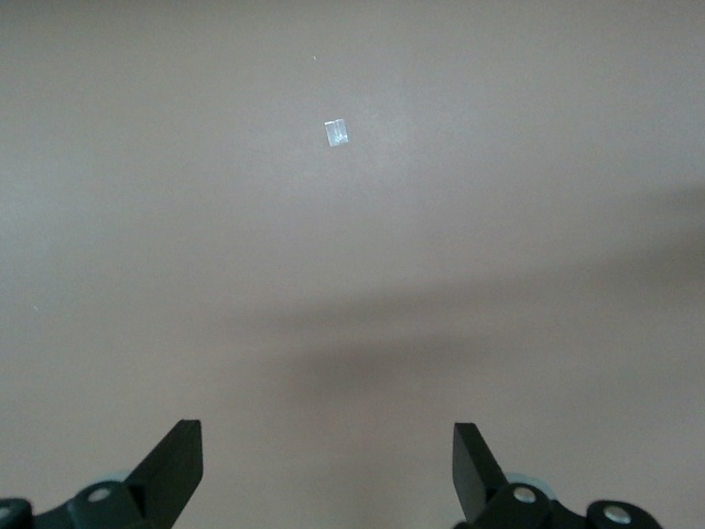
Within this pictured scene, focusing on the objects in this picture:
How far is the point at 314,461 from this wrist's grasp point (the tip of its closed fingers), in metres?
0.49

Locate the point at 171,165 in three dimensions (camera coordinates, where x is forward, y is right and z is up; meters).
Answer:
(0.547, -0.238, 0.133)

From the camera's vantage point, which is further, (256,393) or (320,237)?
(256,393)

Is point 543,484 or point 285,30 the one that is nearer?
point 285,30

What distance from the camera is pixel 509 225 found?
0.54 meters

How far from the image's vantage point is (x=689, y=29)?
498 mm

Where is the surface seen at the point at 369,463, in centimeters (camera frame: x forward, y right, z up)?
(60.1, 1.9, -27.4)

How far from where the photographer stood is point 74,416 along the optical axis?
23.97 inches

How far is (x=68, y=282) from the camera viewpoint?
1.896 feet

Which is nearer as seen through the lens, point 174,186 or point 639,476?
point 174,186

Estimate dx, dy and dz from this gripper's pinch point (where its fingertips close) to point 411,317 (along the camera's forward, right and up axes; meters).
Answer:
(0.401, 0.084, -0.002)

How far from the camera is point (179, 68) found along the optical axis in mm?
528

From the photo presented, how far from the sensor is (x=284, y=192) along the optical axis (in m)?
0.55

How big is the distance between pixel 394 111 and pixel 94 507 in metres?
0.51

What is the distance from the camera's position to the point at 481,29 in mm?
507

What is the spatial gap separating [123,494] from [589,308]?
57.8cm

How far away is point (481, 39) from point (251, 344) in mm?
484

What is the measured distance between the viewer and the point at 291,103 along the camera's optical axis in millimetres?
529

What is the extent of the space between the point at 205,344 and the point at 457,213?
0.38 metres

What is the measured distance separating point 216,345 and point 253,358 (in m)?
0.05

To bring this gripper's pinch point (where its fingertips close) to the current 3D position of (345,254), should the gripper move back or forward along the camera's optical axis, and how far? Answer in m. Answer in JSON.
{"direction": "forward", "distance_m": 0.392}

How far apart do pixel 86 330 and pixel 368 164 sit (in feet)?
1.47

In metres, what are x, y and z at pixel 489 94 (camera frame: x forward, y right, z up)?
(0.518, 0.163, 0.214)

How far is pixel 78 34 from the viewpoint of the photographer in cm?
52.7

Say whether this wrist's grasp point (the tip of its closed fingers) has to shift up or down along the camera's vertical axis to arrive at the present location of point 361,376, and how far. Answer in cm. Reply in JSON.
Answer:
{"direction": "down", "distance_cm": 8.3}
